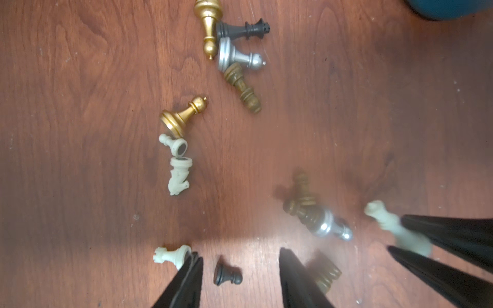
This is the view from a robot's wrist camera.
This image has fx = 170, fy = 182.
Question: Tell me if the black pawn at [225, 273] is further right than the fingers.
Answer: No.

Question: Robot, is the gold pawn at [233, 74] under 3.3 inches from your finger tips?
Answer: No.

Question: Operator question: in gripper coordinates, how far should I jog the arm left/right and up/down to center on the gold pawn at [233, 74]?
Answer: It's 9 millimeters left and 79 millimeters up in the gripper's frame.

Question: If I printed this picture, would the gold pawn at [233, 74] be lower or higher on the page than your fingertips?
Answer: In the picture, the gold pawn at [233, 74] appears higher than the fingertips.

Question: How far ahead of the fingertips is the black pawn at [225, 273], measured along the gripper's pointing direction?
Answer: Estimated 26 millimeters.

